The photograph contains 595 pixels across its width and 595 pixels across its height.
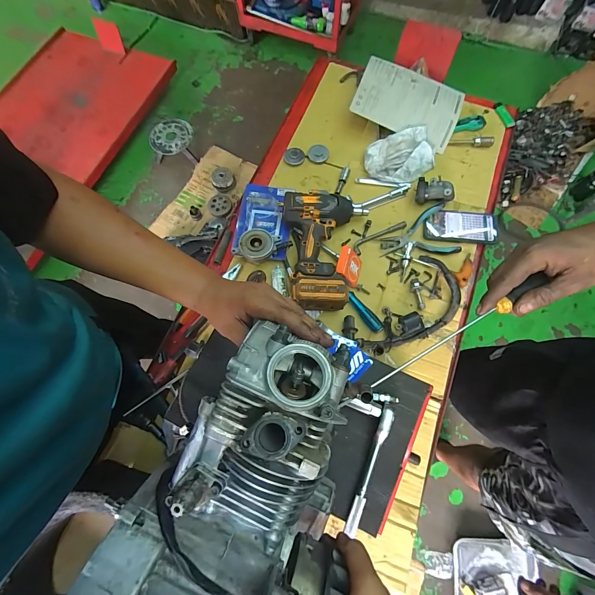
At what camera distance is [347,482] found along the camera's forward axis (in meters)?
0.442

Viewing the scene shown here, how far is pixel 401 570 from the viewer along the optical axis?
51.9cm

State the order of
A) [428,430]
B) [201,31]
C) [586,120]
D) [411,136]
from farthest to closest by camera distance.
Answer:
[201,31], [586,120], [411,136], [428,430]

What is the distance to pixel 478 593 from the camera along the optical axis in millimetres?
1047

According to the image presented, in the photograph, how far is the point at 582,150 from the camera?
5.317 feet

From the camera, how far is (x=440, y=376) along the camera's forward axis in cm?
62.5

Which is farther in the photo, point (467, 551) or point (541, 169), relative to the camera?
point (541, 169)

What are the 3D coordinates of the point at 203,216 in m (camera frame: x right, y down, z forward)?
(-0.482, -0.416, 1.579)

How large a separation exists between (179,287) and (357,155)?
647 mm

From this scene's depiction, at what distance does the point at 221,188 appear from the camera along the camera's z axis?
5.284 ft

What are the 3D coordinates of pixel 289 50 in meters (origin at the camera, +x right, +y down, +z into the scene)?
(-0.051, -1.533, 1.911)

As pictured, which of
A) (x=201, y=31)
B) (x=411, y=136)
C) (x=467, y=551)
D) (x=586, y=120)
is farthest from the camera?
(x=201, y=31)

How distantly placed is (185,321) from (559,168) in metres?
1.952

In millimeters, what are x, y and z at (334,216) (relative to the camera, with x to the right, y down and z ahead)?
(83, -183, 699)

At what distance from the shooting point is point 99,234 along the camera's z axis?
14.11 inches

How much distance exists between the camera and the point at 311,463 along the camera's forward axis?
25.6 centimetres

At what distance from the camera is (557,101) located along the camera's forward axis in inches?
68.51

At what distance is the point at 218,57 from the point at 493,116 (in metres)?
1.962

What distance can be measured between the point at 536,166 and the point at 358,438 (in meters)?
1.780

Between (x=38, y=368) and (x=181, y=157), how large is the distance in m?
1.605

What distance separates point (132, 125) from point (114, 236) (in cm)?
183.8

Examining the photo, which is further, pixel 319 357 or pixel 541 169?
pixel 541 169

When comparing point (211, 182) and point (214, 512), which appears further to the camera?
point (211, 182)
